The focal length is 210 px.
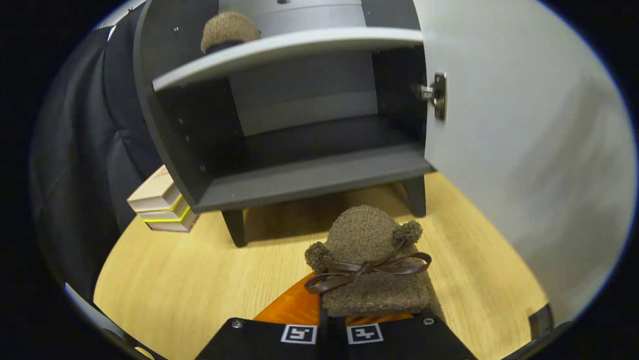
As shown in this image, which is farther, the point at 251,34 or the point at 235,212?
the point at 235,212

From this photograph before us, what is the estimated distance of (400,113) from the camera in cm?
32.6

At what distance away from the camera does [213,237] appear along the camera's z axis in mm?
349

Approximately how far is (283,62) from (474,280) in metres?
0.552

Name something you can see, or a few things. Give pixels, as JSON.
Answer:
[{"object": "brown shoe", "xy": [372, 262]}]

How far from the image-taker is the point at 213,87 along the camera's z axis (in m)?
0.326

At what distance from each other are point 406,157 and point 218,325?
37.5 centimetres

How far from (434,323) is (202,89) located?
0.415m

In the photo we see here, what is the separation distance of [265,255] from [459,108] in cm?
33.3

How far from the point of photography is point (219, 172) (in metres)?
0.322

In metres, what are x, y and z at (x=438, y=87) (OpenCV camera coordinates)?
(0.123, -0.112, 0.174)

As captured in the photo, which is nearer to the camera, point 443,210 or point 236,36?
point 236,36

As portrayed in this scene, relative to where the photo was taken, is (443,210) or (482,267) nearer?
(482,267)

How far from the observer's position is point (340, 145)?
33.0cm

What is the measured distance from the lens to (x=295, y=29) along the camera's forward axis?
348 millimetres

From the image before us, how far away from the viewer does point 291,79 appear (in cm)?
40.3

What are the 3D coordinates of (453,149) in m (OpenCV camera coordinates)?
(0.137, -0.037, 0.183)

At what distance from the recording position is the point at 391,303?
79 mm
